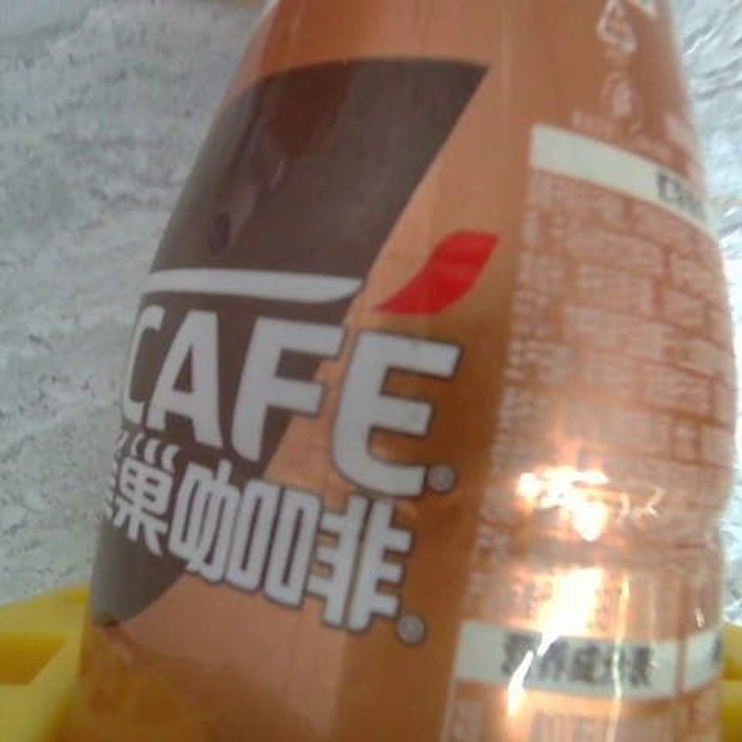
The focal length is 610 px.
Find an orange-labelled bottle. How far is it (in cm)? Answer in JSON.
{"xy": [420, 487], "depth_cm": 4.8}
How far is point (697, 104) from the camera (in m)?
0.098
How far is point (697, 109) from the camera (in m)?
0.098
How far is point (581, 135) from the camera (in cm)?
5.3
